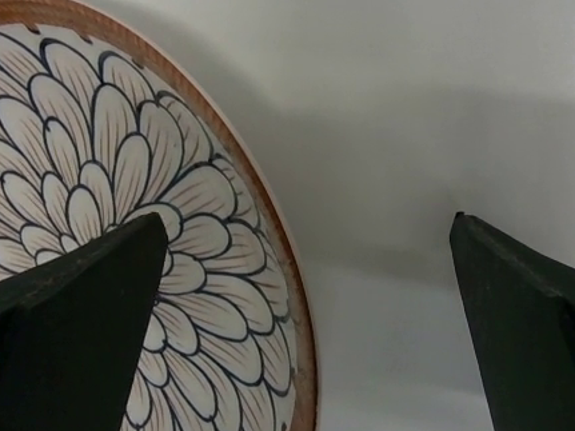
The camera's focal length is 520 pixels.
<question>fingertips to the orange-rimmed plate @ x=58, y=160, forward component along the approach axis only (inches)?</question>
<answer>1.6</answer>
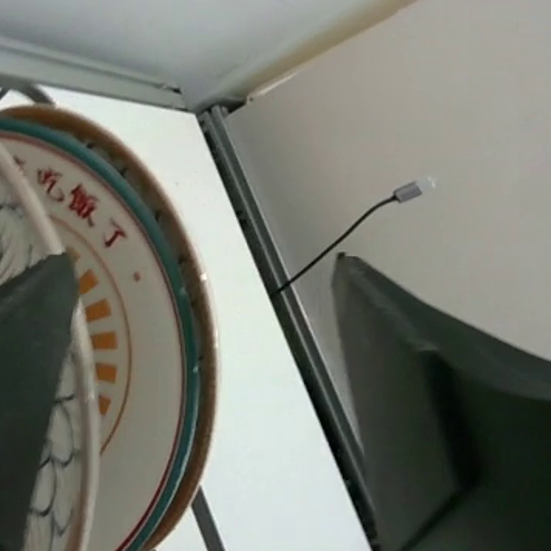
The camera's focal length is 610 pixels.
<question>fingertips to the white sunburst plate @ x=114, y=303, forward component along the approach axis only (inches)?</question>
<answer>1.5</answer>
